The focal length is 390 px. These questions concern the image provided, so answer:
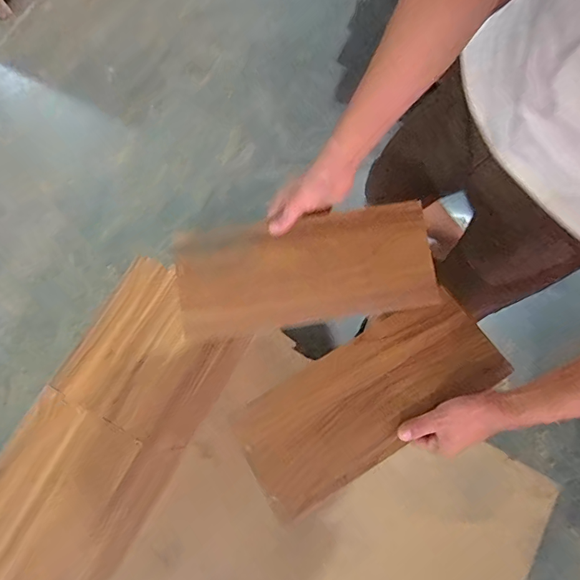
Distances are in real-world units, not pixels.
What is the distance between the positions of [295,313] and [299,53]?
1.369 m

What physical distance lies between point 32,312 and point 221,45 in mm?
1223

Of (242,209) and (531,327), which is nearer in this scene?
(531,327)

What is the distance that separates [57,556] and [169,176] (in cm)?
113.7

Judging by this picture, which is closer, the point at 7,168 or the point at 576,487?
the point at 576,487

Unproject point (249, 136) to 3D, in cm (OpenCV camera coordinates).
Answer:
(-15.4, -58.1, 147.6)

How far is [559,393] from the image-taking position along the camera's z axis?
420 mm

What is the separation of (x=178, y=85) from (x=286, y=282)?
1.361 meters

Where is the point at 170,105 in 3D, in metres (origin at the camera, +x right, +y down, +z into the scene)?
(-0.473, -0.730, 1.546)

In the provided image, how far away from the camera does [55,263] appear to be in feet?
4.433

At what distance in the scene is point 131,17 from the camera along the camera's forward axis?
64.79 inches

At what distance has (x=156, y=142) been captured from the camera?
1.520 meters

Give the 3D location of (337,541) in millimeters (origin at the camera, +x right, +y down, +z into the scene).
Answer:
(127, 678, 1055)

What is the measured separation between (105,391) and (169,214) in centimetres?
75.8

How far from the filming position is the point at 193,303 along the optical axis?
52.1 centimetres

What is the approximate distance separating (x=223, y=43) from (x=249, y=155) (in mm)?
501

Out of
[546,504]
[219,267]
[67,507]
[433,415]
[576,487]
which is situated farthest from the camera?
[576,487]

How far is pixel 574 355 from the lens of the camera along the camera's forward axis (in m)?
1.100

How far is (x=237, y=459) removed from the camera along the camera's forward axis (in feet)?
3.890

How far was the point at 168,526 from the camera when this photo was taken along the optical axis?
3.609 ft

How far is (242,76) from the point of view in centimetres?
151.8

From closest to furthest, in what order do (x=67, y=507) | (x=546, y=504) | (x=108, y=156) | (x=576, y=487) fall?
(x=67, y=507)
(x=546, y=504)
(x=576, y=487)
(x=108, y=156)

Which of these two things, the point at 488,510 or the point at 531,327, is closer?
the point at 488,510
